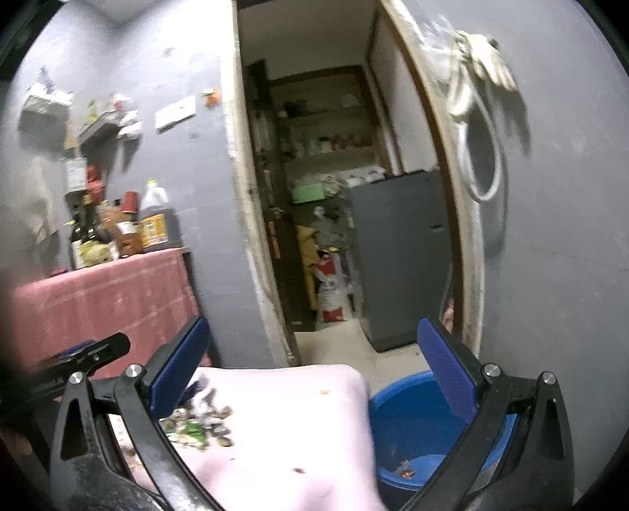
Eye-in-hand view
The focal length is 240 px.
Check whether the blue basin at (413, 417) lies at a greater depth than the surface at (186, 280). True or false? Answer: False
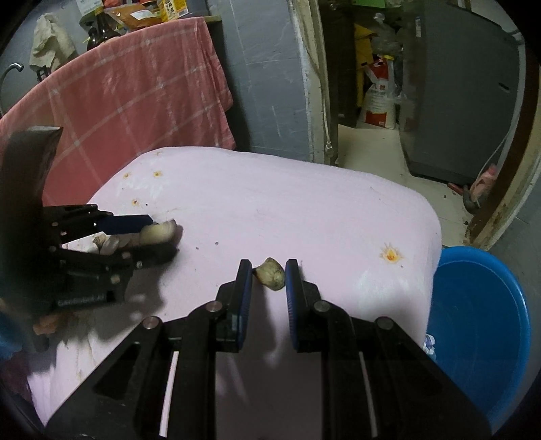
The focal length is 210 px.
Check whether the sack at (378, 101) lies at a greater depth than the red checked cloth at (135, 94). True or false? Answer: True
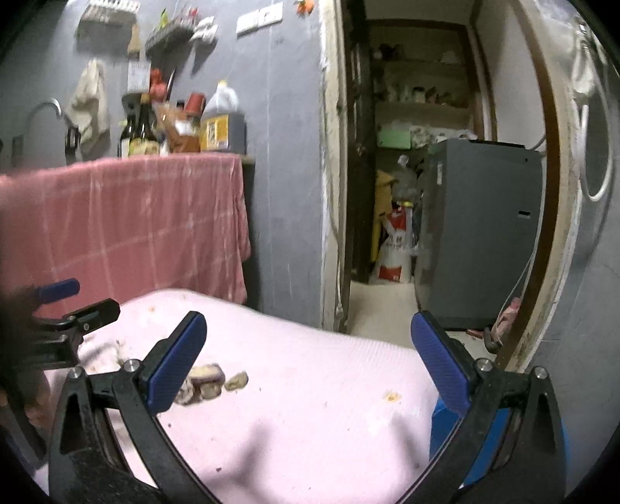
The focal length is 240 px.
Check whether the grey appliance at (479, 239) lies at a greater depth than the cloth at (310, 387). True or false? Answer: True
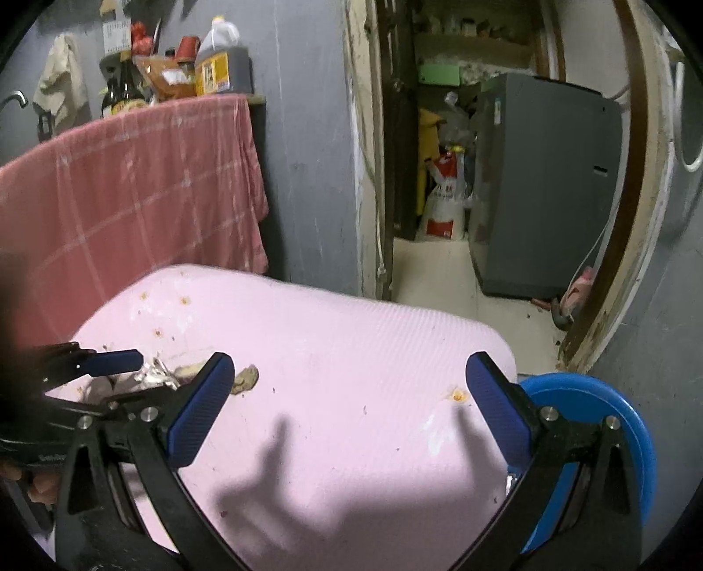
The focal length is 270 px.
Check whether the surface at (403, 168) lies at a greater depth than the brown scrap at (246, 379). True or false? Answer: True
